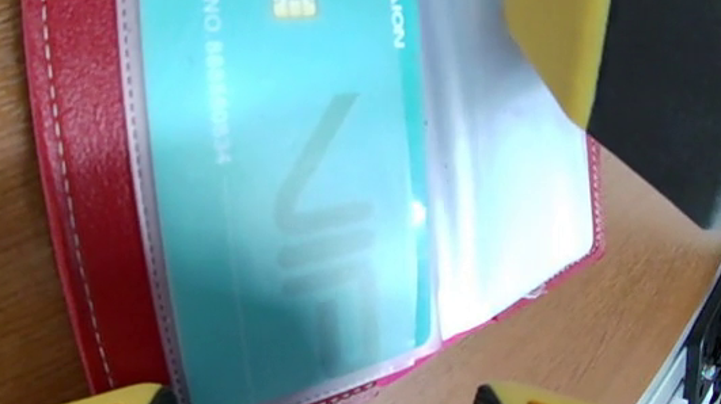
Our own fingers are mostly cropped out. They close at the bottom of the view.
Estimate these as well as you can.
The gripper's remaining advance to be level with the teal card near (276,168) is 2.6 cm.
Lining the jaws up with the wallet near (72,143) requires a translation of 4.1 cm to the left and 4.4 cm up.
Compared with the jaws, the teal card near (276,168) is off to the left.
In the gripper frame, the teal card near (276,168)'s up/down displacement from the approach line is 3.2 cm up.
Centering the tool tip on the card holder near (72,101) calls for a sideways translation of 4.1 cm to the left.
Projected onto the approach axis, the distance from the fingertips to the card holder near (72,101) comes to 1.5 cm.
